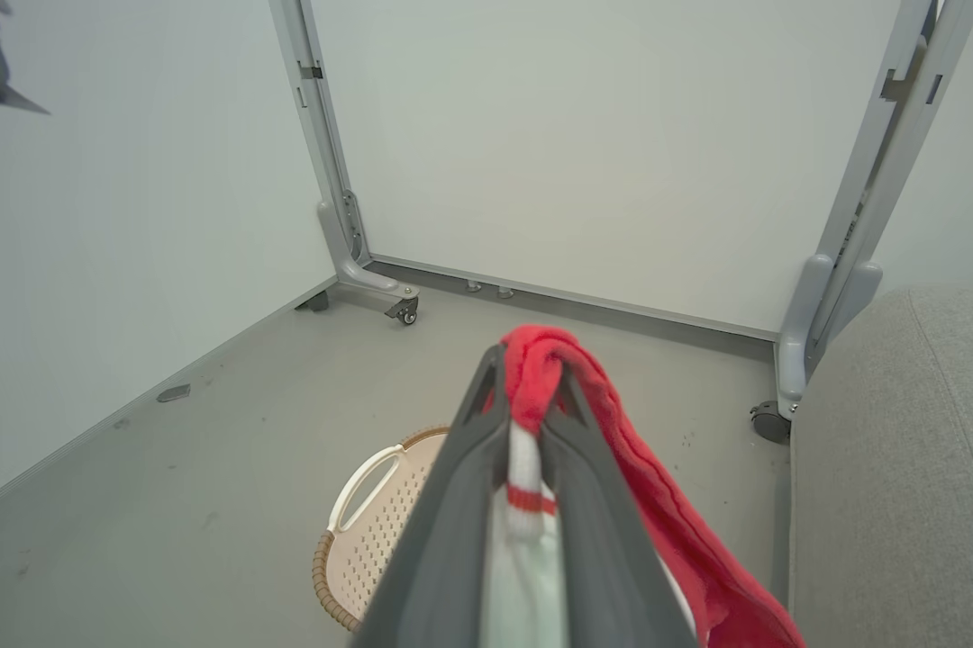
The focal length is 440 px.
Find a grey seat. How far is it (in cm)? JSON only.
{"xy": [940, 469], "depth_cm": 27.5}
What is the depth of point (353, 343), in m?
0.953
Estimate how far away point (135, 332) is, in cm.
67.9
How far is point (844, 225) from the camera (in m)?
0.659
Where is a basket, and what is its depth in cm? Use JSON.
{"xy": [374, 532], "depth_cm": 49.3}
